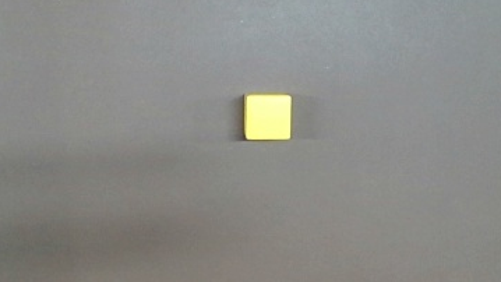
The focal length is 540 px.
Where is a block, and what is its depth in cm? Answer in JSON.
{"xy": [267, 117], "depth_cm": 63.8}
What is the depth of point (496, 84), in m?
0.655
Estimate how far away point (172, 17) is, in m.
0.643
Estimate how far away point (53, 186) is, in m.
0.675
